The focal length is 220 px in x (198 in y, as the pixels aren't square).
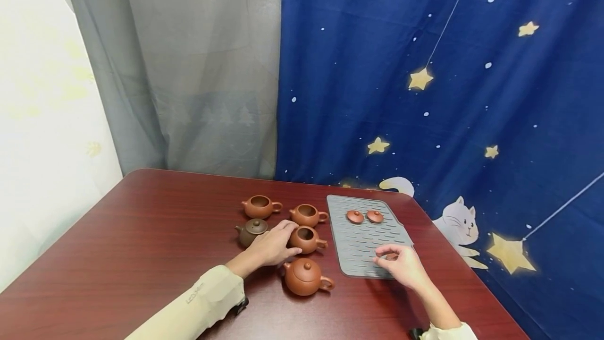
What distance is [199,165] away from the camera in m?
0.745

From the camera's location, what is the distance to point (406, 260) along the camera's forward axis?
17.75 inches

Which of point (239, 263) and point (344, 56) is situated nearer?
point (239, 263)

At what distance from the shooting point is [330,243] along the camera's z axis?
0.594 meters

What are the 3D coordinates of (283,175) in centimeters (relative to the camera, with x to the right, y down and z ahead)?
(-8.4, 2.5, 78.4)

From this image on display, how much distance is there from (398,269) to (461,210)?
38.5 cm

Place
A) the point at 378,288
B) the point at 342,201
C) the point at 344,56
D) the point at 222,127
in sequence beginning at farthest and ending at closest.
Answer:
the point at 342,201
the point at 222,127
the point at 344,56
the point at 378,288

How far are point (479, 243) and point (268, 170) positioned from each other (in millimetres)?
668

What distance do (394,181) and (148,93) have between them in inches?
35.27

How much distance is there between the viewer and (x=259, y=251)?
42.2 cm

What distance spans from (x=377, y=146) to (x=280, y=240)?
1.567 feet

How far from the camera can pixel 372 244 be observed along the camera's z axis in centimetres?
62.1

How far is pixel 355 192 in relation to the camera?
0.838 metres

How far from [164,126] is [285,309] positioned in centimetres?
67.1

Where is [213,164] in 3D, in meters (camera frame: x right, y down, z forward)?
(-0.312, -0.017, 0.739)

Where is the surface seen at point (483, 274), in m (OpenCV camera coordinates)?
(0.466, 0.308, 0.591)

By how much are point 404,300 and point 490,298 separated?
23.9 centimetres

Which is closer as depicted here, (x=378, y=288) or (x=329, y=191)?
(x=378, y=288)

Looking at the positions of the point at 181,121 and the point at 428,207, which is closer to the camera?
the point at 181,121

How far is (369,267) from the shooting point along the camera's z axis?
21.64 inches

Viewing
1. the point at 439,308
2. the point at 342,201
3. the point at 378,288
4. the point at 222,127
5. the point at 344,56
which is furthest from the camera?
the point at 342,201

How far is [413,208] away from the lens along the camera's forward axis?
81.7 centimetres

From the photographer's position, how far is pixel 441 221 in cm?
75.2
